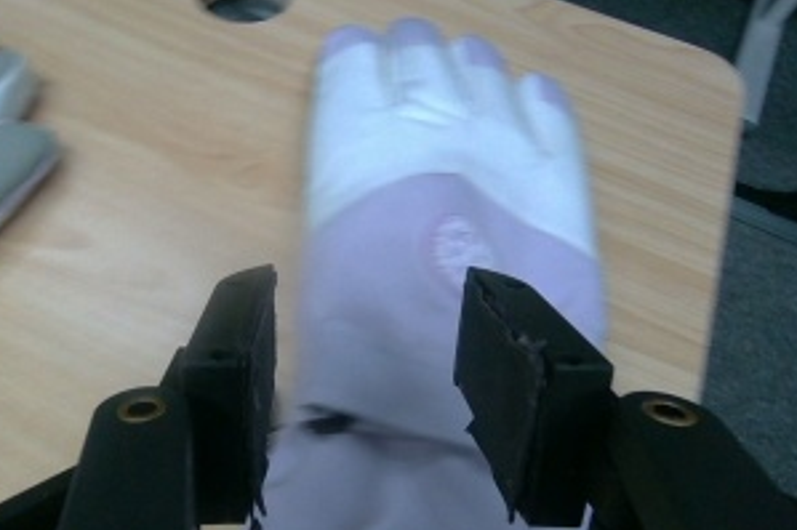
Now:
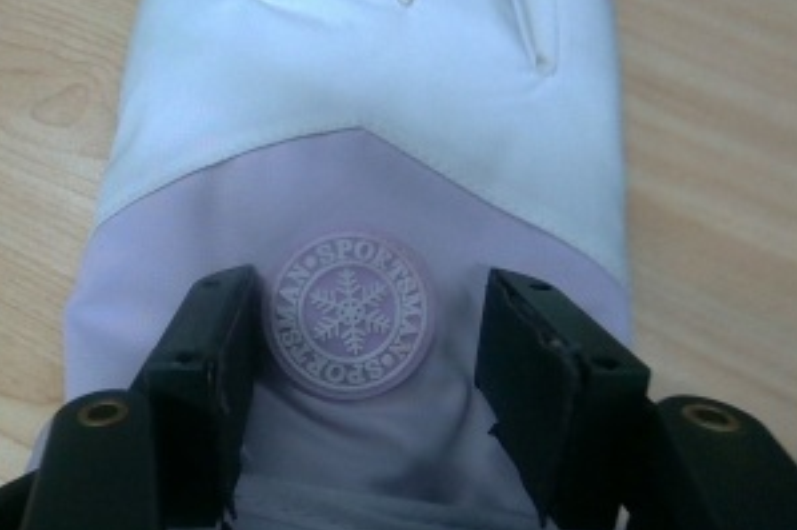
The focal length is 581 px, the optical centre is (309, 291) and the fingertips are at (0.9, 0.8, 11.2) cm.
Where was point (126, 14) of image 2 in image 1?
[281, 123]
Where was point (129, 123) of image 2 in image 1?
[327, 173]
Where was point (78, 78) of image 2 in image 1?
[258, 160]
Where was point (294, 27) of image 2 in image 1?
[418, 127]
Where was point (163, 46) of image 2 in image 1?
[345, 134]
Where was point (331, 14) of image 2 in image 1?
[437, 121]
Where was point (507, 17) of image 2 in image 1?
[525, 129]
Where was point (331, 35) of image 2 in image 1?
[438, 130]
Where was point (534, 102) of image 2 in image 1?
[543, 173]
